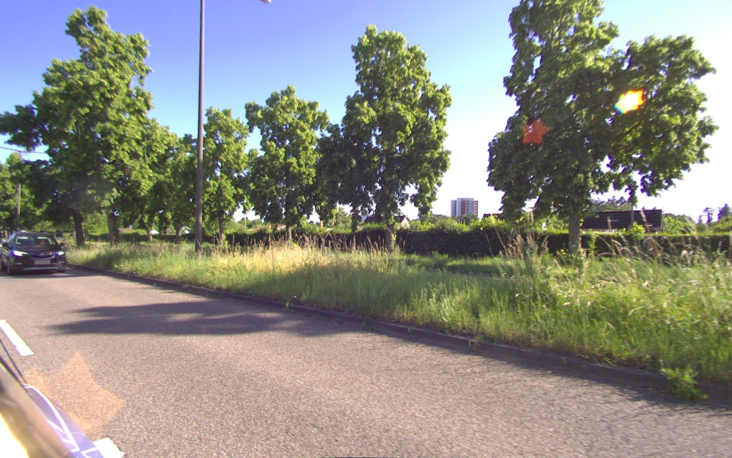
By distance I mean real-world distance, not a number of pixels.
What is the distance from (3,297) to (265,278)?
6.64 metres

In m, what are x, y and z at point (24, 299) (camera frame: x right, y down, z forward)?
(-8.22, 1.70, 9.32)

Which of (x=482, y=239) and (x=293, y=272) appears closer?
(x=293, y=272)

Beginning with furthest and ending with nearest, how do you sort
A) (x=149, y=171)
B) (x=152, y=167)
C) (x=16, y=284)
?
1. (x=152, y=167)
2. (x=149, y=171)
3. (x=16, y=284)

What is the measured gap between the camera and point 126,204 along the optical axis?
22.2m

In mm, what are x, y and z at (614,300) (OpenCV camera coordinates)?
(3194, 884, 4781)

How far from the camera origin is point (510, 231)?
2447 cm

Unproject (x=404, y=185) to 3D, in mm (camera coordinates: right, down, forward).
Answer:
(3441, -3175, 29489)

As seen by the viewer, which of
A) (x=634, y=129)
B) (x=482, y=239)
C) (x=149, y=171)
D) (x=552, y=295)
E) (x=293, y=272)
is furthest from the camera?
(x=482, y=239)

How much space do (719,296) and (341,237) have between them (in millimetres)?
29932

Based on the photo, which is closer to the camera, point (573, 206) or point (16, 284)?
point (16, 284)

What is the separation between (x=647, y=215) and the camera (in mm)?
25877

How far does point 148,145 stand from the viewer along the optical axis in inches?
851

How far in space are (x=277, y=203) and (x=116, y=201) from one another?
11.4m

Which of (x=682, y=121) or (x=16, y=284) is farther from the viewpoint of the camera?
(x=682, y=121)

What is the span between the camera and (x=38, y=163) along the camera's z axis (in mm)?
24611

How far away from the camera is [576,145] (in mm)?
16584

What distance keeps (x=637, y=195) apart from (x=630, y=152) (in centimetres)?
281

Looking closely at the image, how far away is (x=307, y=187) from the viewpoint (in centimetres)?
3355

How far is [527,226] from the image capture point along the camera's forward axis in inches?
962

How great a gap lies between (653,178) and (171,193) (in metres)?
25.8

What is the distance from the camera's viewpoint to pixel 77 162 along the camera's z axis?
19969 mm

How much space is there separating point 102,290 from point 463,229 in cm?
2211
